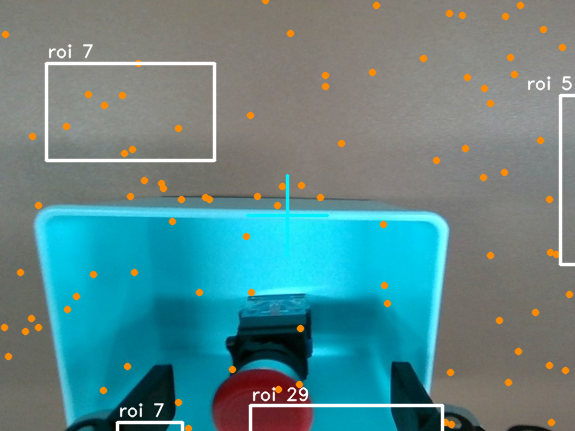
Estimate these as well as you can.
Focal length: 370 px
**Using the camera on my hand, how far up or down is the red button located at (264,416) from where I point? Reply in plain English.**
Around 5 millimeters down, I think.

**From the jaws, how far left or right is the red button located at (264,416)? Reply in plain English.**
Probably 6 millimeters left.

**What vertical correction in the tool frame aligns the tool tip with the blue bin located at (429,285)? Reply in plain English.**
Moving 44 millimeters up aligns it.

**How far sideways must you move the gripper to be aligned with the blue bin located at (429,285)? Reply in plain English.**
Probably 57 millimeters right.

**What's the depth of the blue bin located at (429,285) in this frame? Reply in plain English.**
The depth is 141 millimeters.

